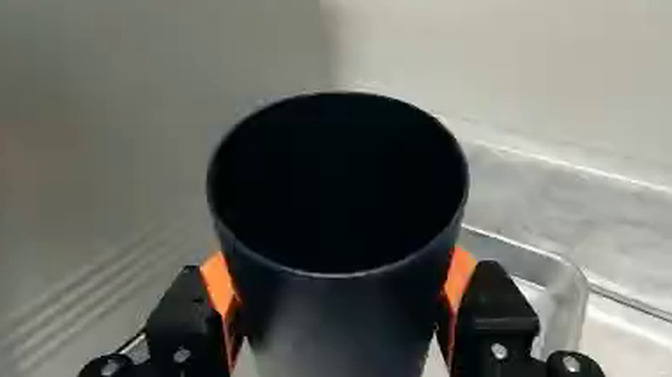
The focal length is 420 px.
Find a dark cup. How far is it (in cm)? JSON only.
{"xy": [338, 188], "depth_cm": 17.9}
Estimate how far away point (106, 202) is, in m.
0.22
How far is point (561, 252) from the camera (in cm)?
35.2
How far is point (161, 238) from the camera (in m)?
0.26
